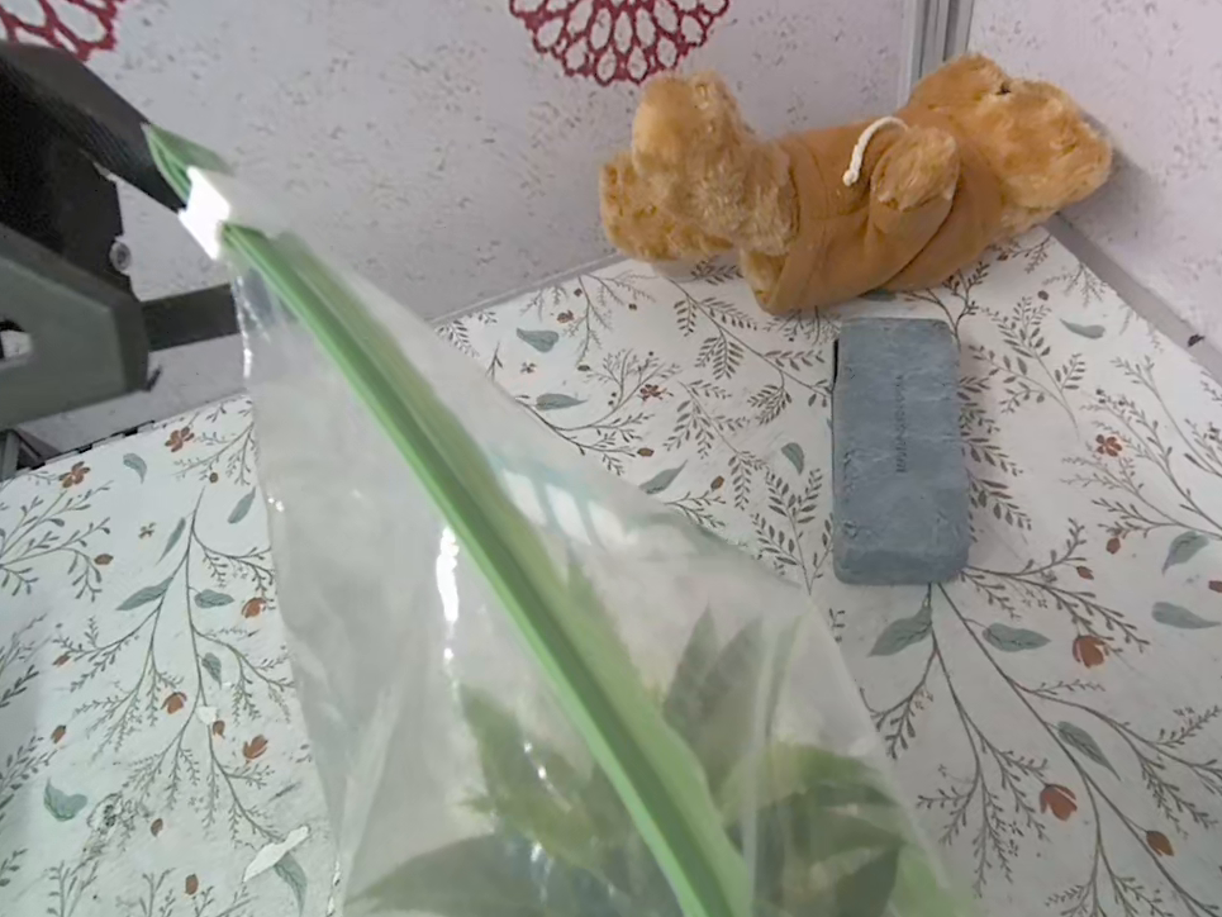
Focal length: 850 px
Determine whether the grey block is narrower than 35 mm.
A. No
B. Yes
A. No
Where along the depth axis is the plush toy, counting from the camera?
A. 353 mm
B. 498 mm
C. 703 mm
B. 498 mm
